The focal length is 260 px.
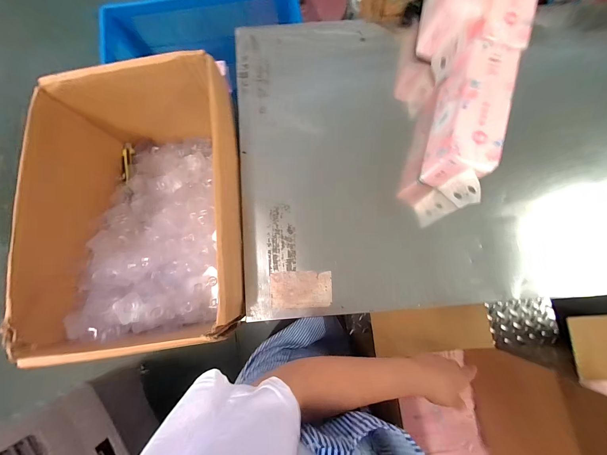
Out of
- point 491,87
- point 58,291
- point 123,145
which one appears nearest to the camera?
point 491,87

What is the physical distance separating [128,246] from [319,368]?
0.585m

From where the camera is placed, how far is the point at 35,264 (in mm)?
510

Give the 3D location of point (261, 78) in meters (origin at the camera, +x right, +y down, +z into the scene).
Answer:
(-0.102, -0.365, 0.626)

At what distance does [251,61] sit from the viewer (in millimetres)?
637

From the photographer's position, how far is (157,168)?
755mm

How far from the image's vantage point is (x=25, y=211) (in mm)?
491

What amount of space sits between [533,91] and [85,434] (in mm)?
2216

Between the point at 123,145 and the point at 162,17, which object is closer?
the point at 123,145

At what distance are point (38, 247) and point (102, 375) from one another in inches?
35.07

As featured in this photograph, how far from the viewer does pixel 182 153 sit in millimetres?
788

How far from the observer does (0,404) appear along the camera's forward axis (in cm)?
120.6

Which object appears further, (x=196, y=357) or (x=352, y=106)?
(x=196, y=357)

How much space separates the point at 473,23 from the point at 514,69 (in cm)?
13.0

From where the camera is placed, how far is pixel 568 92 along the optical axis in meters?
1.012

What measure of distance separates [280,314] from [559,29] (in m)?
1.667

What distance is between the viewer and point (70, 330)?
0.540 m

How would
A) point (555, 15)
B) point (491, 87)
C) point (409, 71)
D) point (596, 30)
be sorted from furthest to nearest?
point (555, 15)
point (596, 30)
point (409, 71)
point (491, 87)

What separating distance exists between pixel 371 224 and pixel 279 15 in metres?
1.047

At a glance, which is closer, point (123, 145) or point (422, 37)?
point (422, 37)

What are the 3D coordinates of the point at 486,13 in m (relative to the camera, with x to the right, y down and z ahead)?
(0.355, -0.415, 0.496)

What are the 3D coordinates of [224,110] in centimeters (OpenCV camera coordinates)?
(-16.6, -24.8, 54.2)

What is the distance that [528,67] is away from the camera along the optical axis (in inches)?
48.61
